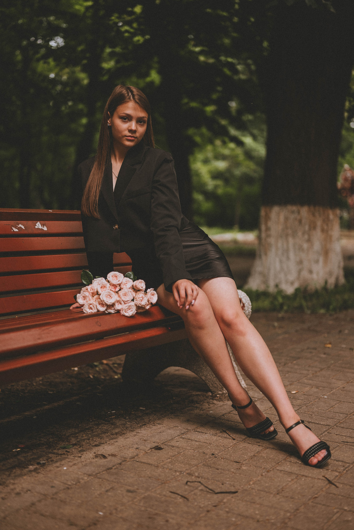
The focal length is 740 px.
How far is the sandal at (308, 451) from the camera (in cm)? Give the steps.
Endpoints: (291, 425), (324, 462)
True size ≈ 16.2 cm
Size in pixels = √((324 - 291)² + (462 - 425)²) = 50 px
Depth = focal length × true size / size in pixels = 740 × 16.2 / 50 = 239.8 cm
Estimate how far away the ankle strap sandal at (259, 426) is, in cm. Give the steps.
Endpoints: (248, 396), (273, 438)
True size ≈ 17.5 cm
Size in pixels = √((273 - 248)² + (438 - 396)²) = 49 px
Depth = focal length × true size / size in pixels = 740 × 17.5 / 49 = 264.3 cm
